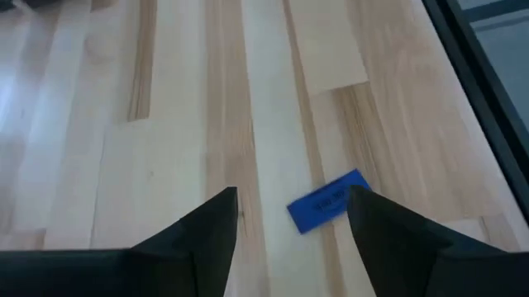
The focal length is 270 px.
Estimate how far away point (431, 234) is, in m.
0.065
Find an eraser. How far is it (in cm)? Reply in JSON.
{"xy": [328, 202], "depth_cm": 16.2}
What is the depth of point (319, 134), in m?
0.183
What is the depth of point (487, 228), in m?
0.141
